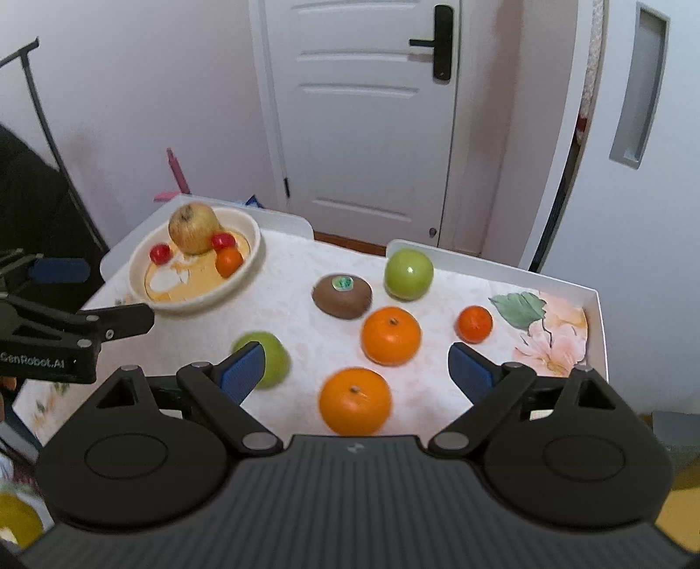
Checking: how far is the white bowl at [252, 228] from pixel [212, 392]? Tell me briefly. The vector from the white bowl at [252, 228] to pixel [212, 392] has a length of 38.7 cm.
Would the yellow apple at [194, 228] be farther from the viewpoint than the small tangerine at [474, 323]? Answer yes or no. yes
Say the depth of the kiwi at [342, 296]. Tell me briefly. The distance between the lens and the kiwi at [342, 296] is 33.8 cm.
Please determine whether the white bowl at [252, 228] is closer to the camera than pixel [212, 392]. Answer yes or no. no
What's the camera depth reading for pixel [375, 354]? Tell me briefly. Seen from the camera, pixel [375, 354] lies at a depth of 29.8 cm.
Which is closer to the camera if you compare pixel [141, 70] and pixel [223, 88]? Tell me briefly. Measured from the camera, the closer of pixel [141, 70] and pixel [223, 88] is pixel [141, 70].
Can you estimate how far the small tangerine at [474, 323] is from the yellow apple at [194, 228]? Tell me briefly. From the yellow apple at [194, 228] to the small tangerine at [474, 323] it is 36.4 cm.
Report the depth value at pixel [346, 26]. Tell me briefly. In this image, the depth of pixel [346, 26] is roughly 94.5 cm.
